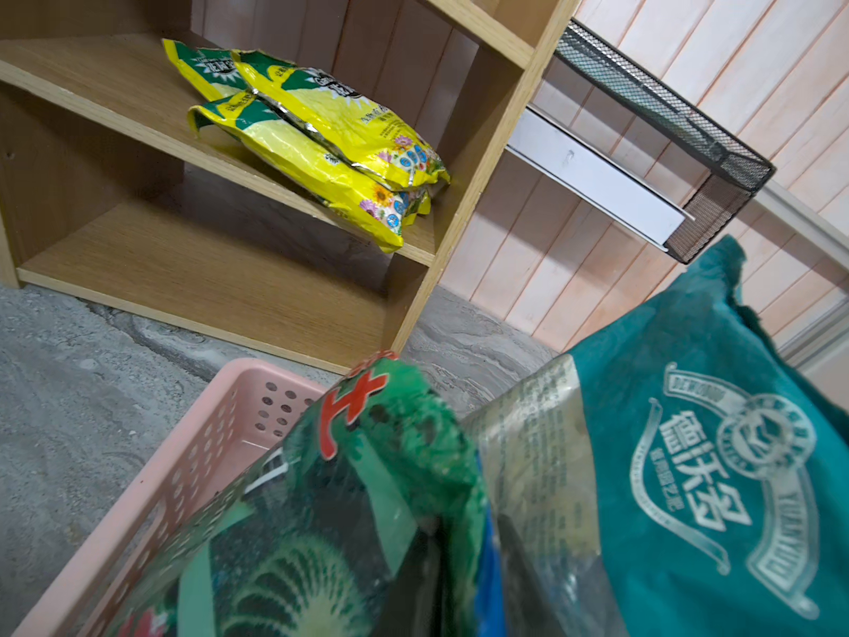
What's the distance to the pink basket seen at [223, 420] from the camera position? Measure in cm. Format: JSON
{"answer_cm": 24.5}
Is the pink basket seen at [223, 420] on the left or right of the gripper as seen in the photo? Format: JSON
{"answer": "left"}
